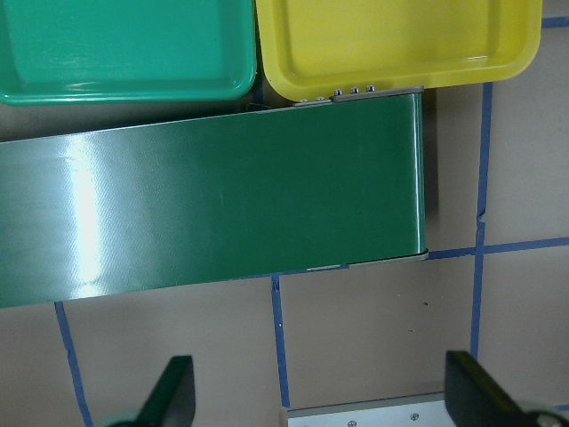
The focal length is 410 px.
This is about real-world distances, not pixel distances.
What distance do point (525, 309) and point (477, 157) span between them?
20.5cm

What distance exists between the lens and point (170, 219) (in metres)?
0.374

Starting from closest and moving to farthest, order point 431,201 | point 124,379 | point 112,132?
1. point 112,132
2. point 431,201
3. point 124,379

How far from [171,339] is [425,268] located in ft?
1.011

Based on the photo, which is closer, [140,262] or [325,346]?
[140,262]

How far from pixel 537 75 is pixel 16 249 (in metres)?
0.538

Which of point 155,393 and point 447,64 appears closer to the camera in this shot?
point 155,393

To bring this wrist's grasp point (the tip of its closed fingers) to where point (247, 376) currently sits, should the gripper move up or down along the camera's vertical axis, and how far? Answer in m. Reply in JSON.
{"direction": "down", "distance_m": 0.143}

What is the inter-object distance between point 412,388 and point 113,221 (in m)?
0.410

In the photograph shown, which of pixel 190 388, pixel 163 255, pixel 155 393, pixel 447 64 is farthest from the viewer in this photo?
pixel 447 64

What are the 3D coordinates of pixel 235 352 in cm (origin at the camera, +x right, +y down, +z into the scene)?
(-6.5, 17.0, 49.1)

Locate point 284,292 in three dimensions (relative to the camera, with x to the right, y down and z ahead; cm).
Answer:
(-0.6, 9.4, 47.4)

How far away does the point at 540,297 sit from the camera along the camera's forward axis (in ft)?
1.631

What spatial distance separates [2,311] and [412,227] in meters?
0.456

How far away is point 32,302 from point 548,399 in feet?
2.059

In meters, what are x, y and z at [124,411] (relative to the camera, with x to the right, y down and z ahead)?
(-0.203, 0.248, 0.505)

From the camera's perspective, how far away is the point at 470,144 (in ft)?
1.445

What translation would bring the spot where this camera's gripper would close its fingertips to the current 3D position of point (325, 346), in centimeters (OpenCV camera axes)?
(3.3, 10.4, 33.7)

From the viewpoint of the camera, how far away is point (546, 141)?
44.5 centimetres

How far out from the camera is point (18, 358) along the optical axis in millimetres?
477

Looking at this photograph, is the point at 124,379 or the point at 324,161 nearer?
the point at 324,161

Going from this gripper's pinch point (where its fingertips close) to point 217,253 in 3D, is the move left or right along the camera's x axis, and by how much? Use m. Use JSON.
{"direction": "left", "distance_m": 0.078}

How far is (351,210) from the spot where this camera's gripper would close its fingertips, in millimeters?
233

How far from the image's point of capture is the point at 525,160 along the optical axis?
44.9 centimetres

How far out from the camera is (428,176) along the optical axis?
44.7cm

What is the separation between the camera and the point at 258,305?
1.563 feet

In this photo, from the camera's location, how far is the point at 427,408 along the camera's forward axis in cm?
52.0
